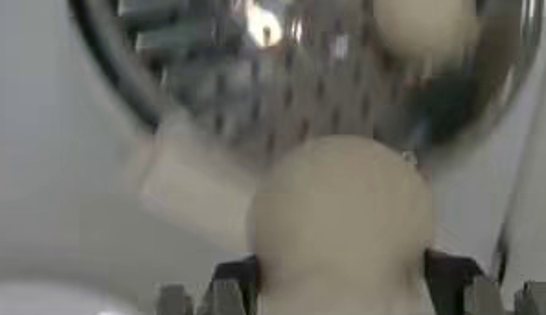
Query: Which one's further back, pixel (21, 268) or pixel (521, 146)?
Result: Pixel (521, 146)
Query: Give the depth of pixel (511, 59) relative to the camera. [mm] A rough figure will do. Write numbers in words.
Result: Three hundred eighty-eight millimetres
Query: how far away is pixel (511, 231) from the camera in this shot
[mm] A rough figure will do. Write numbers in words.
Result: Six hundred thirty-one millimetres
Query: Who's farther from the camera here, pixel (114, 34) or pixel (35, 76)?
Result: Pixel (35, 76)
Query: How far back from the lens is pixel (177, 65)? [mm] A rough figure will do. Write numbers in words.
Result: Three hundred sixty-four millimetres
